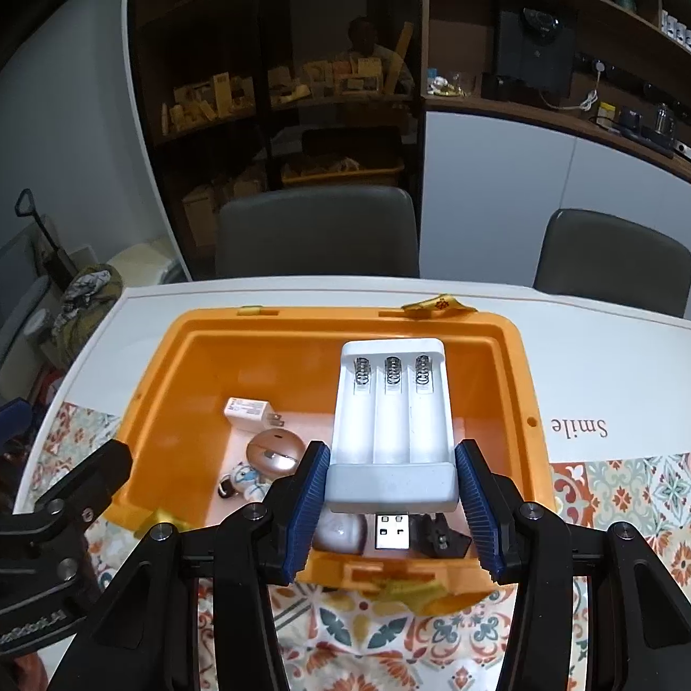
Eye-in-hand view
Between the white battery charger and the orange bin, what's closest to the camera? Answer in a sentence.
Comparing the white battery charger with the orange bin, the nearer to the camera is the white battery charger.
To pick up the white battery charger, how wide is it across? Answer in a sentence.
The span of the white battery charger from edge to edge is 4.7 centimeters.
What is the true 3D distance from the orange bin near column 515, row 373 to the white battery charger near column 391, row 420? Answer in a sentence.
In the real scene, the orange bin and the white battery charger are separated by 12.2 centimeters, point to point.
